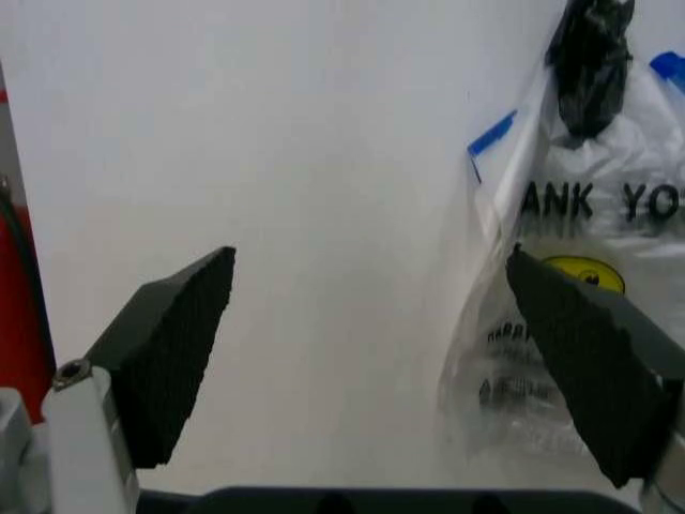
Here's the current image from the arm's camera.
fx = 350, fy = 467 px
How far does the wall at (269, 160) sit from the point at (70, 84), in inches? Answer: It's about 12.0in.
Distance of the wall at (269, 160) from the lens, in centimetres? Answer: Roughly 48.1cm.
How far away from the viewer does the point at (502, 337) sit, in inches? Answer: Approximately 19.0in.
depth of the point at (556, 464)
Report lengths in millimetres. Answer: Around 508mm.
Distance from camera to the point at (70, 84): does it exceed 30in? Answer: Nope.
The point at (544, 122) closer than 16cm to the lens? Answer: Nope.
